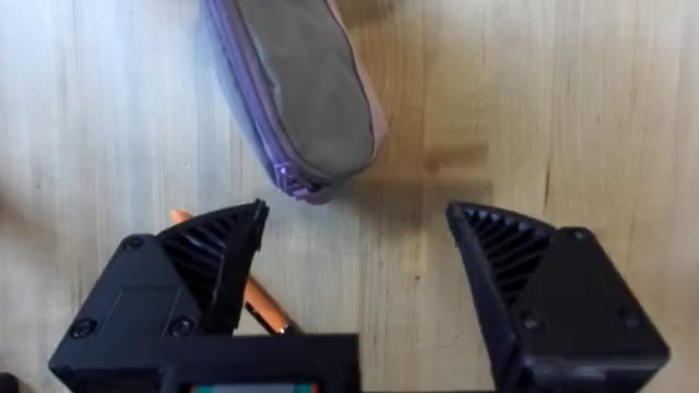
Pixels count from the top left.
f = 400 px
How much distance separates the camera from pixel (678,344), in centimetres? No need to be exact. Tell me briefly. Close to 30cm.
Quick one: depth of pixel (308,233), in centimetres? No need to be exact. Tell me briefly. 29cm, roughly.
So how far is pixel (69,185) from pixel (627,201), in centimetres? No need to be exact. Tell me briefly. Just about 40cm.
Say the depth of pixel (627,201). In centimetres, please. No need to be exact. Tell me briefly. Approximately 29cm.
What's the distance from my viewpoint to pixel (123,105), in centimetres? No need to be exact. Tell me briefly. Depth: 28cm.
